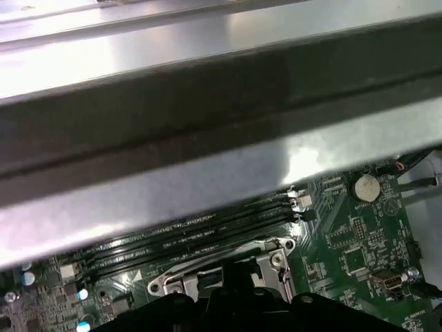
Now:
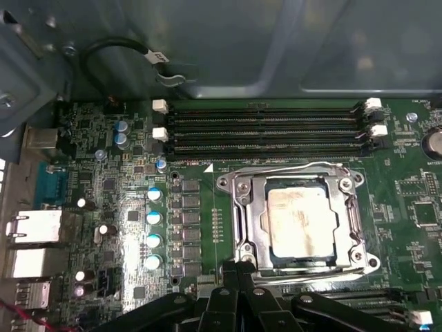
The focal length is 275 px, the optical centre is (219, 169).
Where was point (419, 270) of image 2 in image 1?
hidden
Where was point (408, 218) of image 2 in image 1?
[340, 269]
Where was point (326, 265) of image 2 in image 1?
out of view
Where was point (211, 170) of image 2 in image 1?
[140, 277]
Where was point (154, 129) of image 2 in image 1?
[62, 269]
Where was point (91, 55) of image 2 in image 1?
out of view
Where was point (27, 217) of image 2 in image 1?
out of view
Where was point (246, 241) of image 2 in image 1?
out of view
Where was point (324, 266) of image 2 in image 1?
out of view
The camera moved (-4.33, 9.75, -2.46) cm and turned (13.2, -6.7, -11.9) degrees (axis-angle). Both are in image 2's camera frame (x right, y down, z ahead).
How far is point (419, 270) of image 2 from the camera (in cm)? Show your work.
Same point in image 1: hidden, so can't triangulate
Estimated depth ~ 17.6 cm
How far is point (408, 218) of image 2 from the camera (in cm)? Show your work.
Same point in image 1: (340, 269)
Lens distortion: small
With the camera's turn undone = (340, 269) rotated by (-13.2, 6.7, 11.9) degrees = (365, 391)
Parallax in y = 391 - 218 = 173 px
Pixels from centre = 391 - 169 = 222 px
Depth = (focal length * move down - pixels from centre * move ahead) / parallax = (275 * 9.75 - 222 * (-2.46)) / 173 = (2681.25 - (-546.12)) / 173 = 3227.37 / 173 = 18.7 cm
